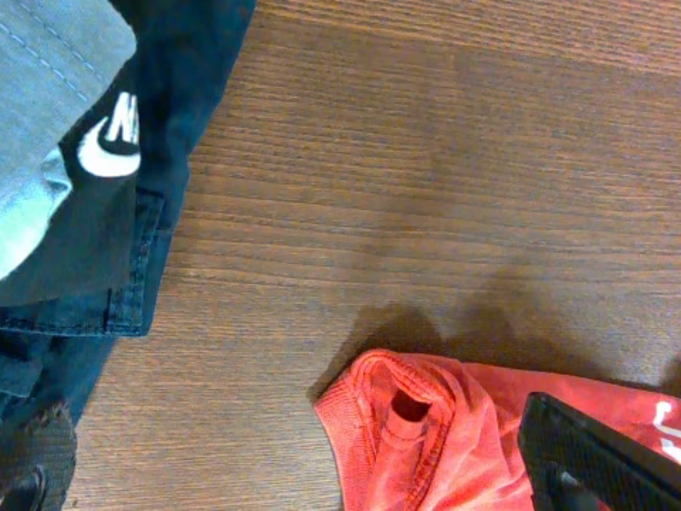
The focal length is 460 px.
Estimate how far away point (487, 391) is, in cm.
20.8
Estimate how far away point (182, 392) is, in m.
0.195
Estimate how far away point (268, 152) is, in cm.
18.1
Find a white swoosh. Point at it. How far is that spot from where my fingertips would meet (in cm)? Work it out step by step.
Where the fingertips would meet: at (295, 419), depth: about 9.5 cm
White swoosh: at (105, 163), depth: about 12.9 cm
Forward = object depth - fingertip depth = 12.9 - 9.5 = 3.4 cm
Right of the fingertips: about -5.4 cm
Down from the fingertips: about -6.0 cm
Total distance = sqrt(forward^2 + right^2 + down^2) = sqrt(3.4^2 + (-5.4)^2 + (-6.0)^2) = 8.8 cm
